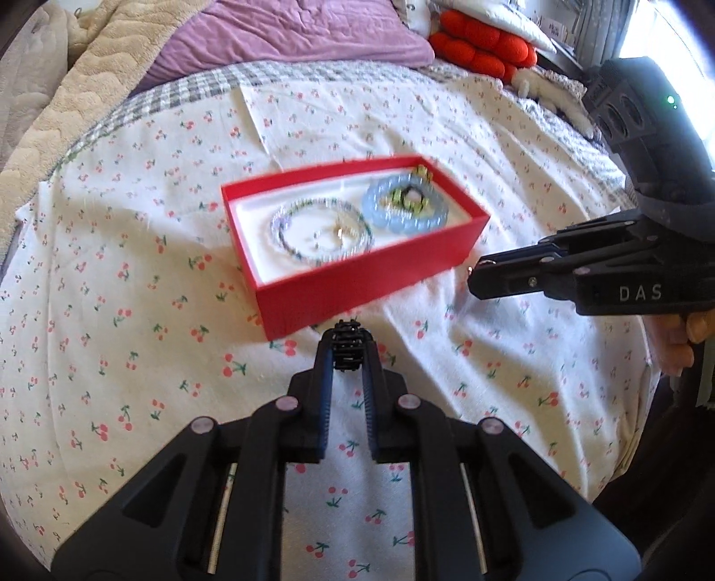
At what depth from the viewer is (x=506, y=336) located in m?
0.193

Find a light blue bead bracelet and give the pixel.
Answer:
(404, 210)

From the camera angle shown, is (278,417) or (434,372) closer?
(278,417)

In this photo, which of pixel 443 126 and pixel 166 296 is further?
pixel 443 126

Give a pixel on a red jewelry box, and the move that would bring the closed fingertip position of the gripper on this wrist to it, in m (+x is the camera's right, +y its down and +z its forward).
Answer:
(371, 271), offset (0.015, -0.041, 0.029)

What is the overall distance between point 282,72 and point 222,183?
0.287 meters

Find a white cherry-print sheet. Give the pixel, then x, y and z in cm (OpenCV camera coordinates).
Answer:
[134,268], at (-17.0, -1.1, 17.4)

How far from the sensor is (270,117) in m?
0.293

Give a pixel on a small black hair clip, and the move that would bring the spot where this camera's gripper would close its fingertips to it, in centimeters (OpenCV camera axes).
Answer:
(347, 341), offset (0.1, -0.8, -1.0)

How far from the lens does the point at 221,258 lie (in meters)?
0.188

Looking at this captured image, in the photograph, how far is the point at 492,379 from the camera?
0.575ft

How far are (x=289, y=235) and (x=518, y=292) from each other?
13.7cm

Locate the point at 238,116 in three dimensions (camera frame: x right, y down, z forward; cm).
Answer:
(-13.4, -20.6, 27.9)

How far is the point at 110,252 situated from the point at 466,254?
12.38 inches

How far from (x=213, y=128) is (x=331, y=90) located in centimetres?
18.3

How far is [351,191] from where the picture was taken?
0.207 metres

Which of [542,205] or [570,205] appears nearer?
[570,205]

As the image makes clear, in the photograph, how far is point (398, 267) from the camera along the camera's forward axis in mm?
173

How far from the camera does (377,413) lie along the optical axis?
0.247ft

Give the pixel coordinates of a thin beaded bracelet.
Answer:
[320, 233]

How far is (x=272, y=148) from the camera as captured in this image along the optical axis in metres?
0.282

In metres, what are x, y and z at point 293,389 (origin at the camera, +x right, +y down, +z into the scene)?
(-0.018, 0.037, 0.090)
